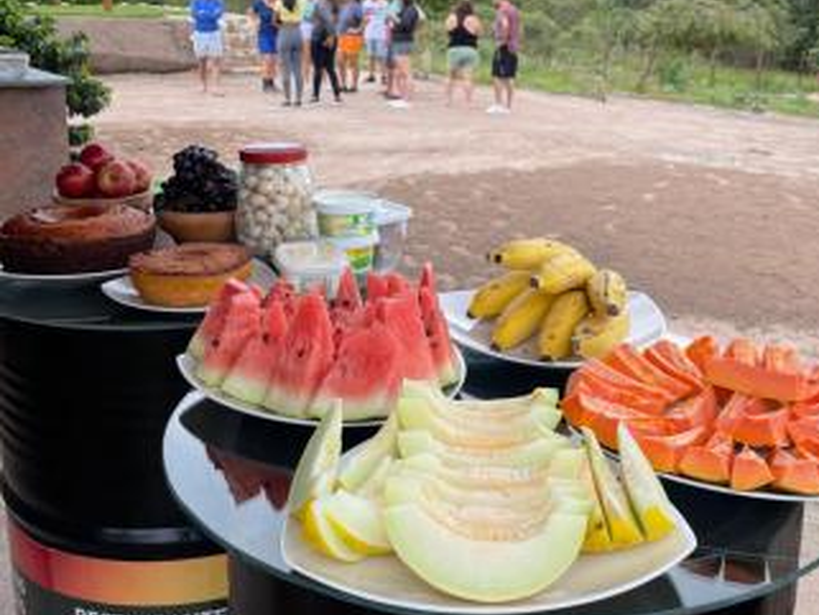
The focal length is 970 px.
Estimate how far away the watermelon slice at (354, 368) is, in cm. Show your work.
Opposite edges: (388, 328), (344, 419)
Actual size: about 15.6 cm
Apparent size = sqrt((388 - 344)^2 + (419 - 328)^2) = 101 px
Depth = focal length * actual size / apparent size = 970 * 15.6 / 101 = 149.8 cm
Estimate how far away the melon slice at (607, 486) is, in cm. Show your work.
Opposite edges: (588, 430), (592, 552)
Actual size: about 14.3 cm
Apparent size = sqrt((592 - 588)^2 + (552 - 430)^2) = 122 px
Depth = focal length * actual size / apparent size = 970 * 14.3 / 122 = 113.7 cm
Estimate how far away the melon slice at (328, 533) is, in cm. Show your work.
Opposite edges: (307, 500), (350, 562)
Actual size: about 8.7 cm
Apparent size = sqrt((350 - 307)^2 + (562 - 500)^2) = 75 px
Depth = focal length * actual size / apparent size = 970 * 8.7 / 75 = 112.5 cm
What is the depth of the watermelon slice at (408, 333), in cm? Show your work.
Opposite edges: (393, 297), (418, 381)
Actual size: about 13.9 cm
Apparent size = sqrt((418 - 393)^2 + (381 - 297)^2) = 88 px
Depth = focal length * actual size / apparent size = 970 * 13.9 / 88 = 153.2 cm
